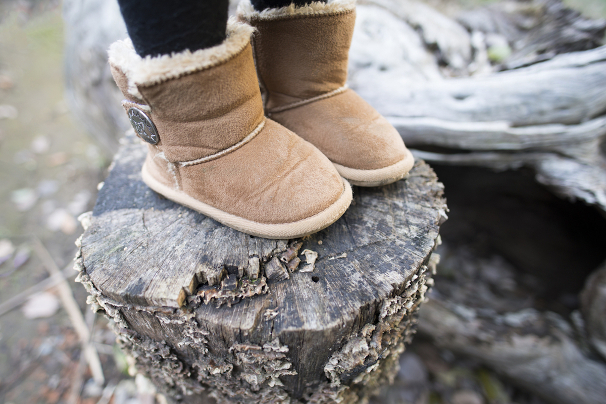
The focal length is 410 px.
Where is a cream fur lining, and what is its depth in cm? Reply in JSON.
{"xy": [176, 61], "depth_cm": 25.3}
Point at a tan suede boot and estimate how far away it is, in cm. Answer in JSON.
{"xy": [225, 141], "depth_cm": 30.5}
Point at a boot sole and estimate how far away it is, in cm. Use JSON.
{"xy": [254, 225], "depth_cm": 30.7}
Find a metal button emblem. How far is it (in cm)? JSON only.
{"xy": [143, 126], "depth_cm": 29.8}
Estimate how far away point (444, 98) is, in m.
0.48
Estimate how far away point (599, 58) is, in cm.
44.4
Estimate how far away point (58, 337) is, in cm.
54.9
